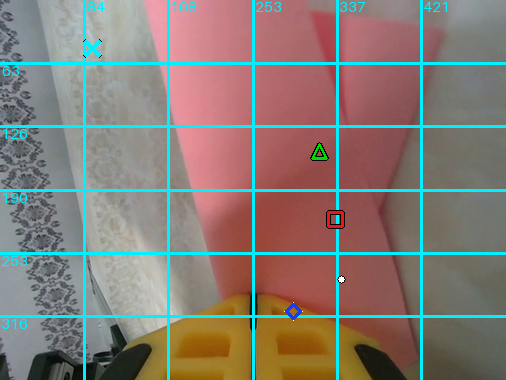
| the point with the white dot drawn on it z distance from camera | 0.080 m |
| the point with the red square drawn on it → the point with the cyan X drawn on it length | 0.275 m |
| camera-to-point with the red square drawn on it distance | 0.078 m |
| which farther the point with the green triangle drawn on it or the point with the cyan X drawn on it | The point with the cyan X drawn on it |
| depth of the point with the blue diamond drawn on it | 0.078 m |
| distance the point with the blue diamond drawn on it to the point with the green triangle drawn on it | 0.041 m |
